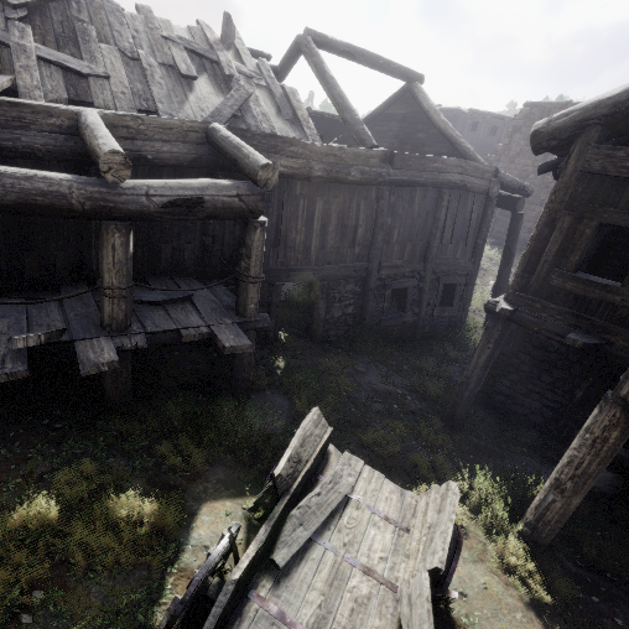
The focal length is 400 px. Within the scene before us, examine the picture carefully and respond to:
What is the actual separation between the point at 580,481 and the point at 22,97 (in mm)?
10499

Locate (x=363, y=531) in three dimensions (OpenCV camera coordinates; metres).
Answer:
(0.55, 2.49, 4.42)

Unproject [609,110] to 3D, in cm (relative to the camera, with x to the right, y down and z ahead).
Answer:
(458, -315, 674)

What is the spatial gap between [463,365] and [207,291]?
881 centimetres

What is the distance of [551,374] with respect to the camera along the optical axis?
32.3 ft

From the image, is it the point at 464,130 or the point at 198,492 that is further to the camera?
the point at 464,130

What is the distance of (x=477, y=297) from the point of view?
20743 mm

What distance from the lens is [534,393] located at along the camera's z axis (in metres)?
10.1

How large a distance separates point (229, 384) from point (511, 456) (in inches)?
251

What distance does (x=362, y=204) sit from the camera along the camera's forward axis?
1082cm

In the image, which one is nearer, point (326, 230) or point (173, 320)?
point (173, 320)

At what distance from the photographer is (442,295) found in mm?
15429

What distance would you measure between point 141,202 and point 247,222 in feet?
5.79

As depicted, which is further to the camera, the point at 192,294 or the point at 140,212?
the point at 192,294

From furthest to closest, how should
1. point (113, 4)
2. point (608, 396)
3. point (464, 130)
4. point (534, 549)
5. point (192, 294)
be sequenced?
point (464, 130), point (113, 4), point (192, 294), point (534, 549), point (608, 396)

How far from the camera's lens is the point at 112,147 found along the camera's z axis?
5304 millimetres

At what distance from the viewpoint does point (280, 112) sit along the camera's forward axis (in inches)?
403

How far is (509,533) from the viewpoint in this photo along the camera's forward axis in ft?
20.1

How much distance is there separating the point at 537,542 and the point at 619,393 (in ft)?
8.22

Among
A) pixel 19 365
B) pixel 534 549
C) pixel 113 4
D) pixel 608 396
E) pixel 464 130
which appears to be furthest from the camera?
pixel 464 130

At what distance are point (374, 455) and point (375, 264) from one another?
230 inches

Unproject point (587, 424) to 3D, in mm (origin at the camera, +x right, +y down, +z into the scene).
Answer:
(3537, 1446, 5322)

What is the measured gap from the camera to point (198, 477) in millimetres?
5368
